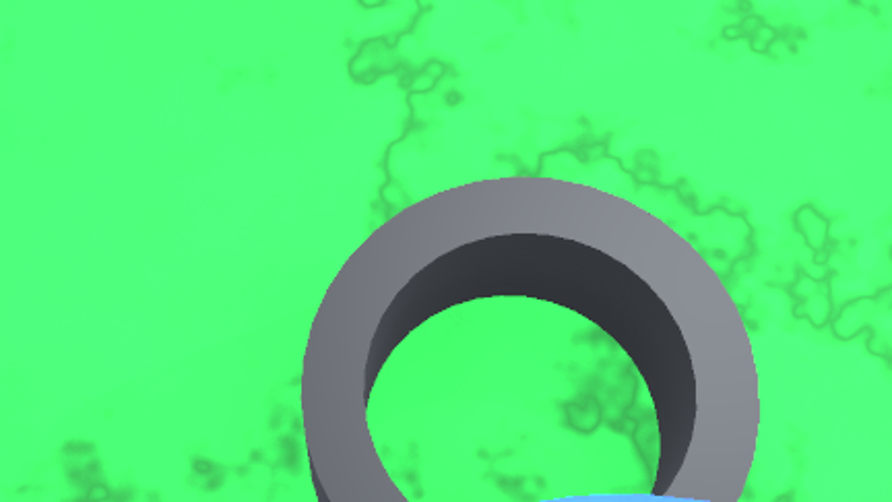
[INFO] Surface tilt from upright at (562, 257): 0°
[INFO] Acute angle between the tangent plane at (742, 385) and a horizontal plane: 0°
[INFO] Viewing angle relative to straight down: 20°
